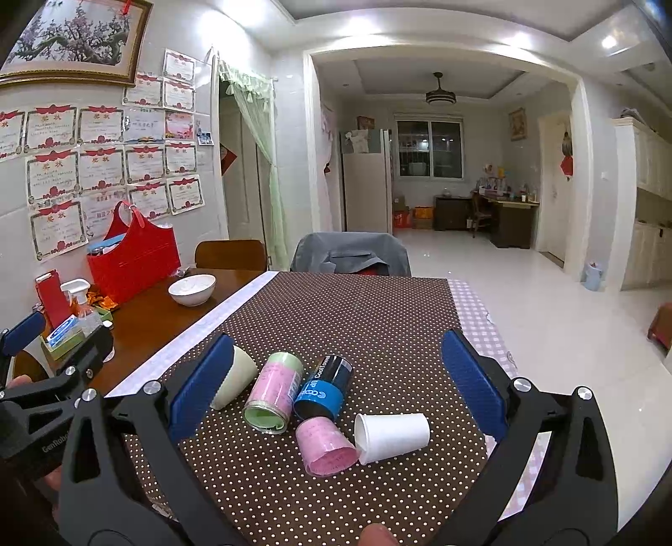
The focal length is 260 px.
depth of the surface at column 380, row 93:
4.12 metres
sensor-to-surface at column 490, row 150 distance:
3.98 metres
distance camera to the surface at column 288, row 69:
2.26 metres
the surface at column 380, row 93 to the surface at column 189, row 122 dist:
4.10 metres
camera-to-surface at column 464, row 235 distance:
3.94 metres
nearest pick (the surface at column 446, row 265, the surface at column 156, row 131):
the surface at column 156, row 131
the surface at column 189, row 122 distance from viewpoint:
1.27 metres
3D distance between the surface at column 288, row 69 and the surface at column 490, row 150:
3.86 metres
